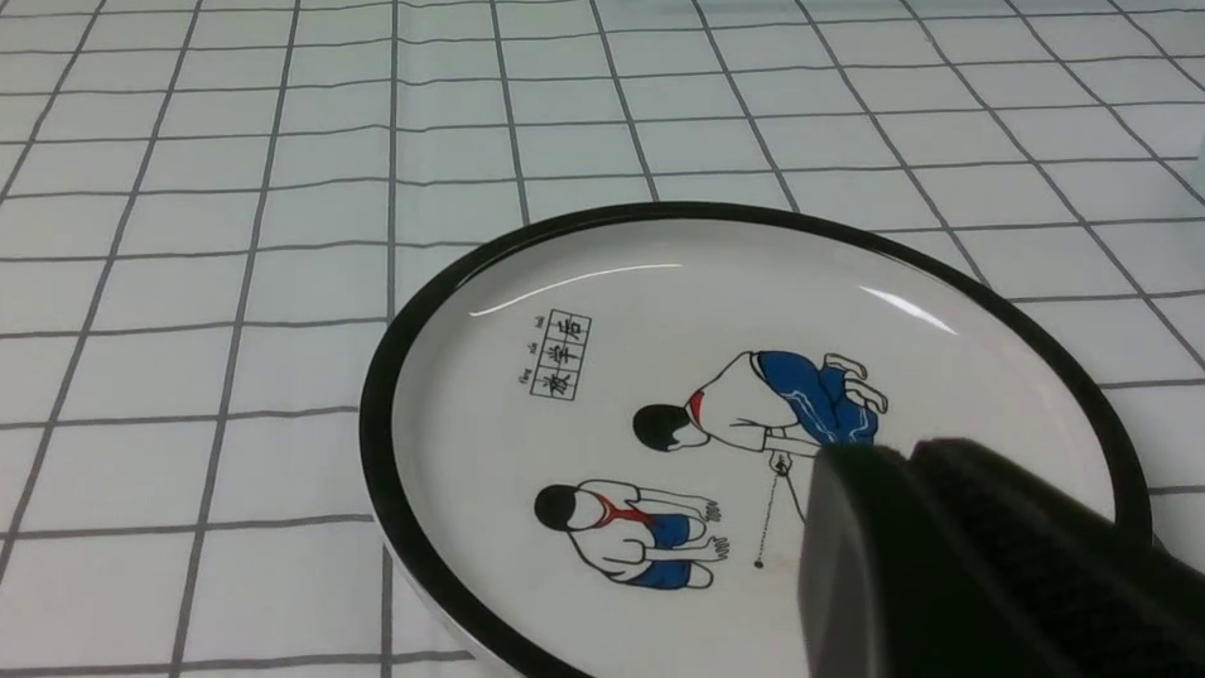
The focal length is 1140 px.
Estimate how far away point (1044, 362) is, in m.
0.30
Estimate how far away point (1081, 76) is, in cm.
47.7
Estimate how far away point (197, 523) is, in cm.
28.6
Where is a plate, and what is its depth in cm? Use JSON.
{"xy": [627, 364], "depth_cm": 32.4}
